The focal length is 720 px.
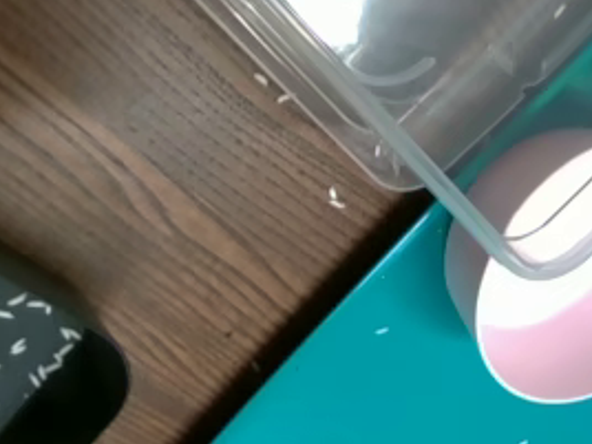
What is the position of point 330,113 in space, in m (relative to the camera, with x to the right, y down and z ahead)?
(0.013, -0.041, 0.272)

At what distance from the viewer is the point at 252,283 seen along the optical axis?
29.1cm

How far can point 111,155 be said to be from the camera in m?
0.25

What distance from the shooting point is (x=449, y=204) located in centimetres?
18.3

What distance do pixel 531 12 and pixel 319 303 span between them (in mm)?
145

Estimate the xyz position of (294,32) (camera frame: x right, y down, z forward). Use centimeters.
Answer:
(-0.1, -6.5, 24.7)

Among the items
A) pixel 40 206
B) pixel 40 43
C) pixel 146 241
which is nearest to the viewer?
pixel 40 43

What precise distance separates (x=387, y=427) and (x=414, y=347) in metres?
0.04

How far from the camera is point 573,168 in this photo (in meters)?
0.23

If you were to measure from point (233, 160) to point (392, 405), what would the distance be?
152 millimetres

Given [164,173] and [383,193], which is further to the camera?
[383,193]

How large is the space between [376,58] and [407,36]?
15 millimetres

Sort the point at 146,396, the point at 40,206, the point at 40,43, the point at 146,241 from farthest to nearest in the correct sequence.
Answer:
the point at 146,396 > the point at 146,241 > the point at 40,206 > the point at 40,43

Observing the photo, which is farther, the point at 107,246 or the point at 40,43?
the point at 107,246

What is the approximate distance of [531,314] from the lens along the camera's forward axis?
1.109 ft

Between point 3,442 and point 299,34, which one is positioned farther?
point 3,442

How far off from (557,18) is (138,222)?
184 millimetres

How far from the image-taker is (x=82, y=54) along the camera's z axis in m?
0.23

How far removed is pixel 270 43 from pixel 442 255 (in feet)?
0.41

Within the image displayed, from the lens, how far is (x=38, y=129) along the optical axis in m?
0.24

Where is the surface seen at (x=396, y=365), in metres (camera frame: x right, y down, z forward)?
(0.046, 0.066, 0.334)

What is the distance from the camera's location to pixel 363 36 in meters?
0.26

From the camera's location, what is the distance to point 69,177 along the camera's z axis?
24.6 cm
